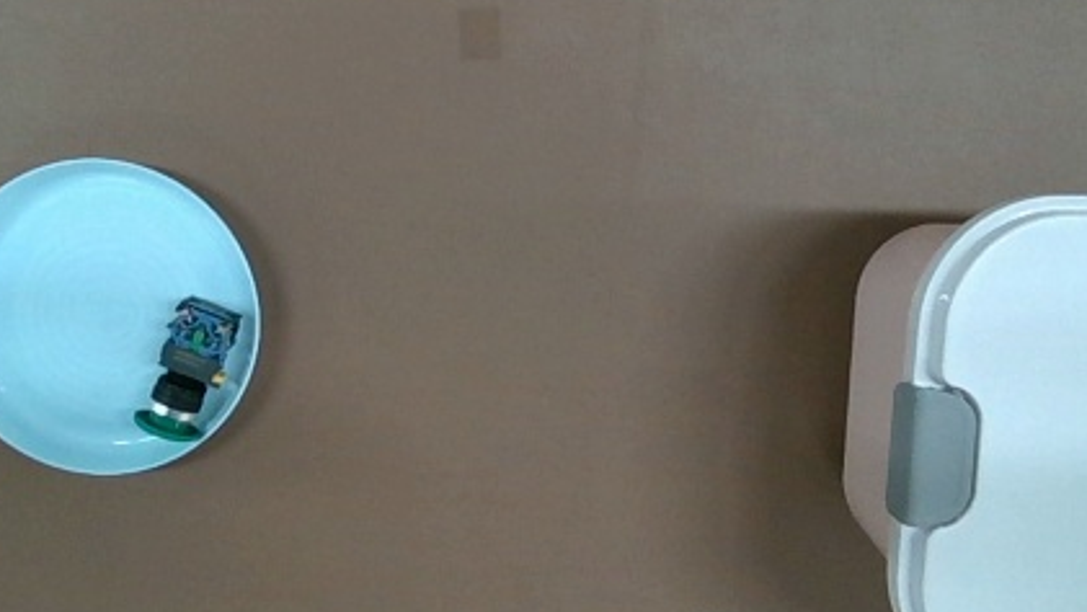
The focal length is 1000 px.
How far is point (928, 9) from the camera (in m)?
0.579
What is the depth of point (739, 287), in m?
0.595
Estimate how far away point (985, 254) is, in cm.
44.3
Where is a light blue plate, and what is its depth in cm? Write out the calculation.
Location: (71, 269)
Endpoints: (99, 161), (99, 473)
Apparent size = 473 - 161 = 312 px
True size ~ 18.0 cm
Distance = focal length * true size / apparent size = 1000 * 18.0 / 312 = 57.7 cm
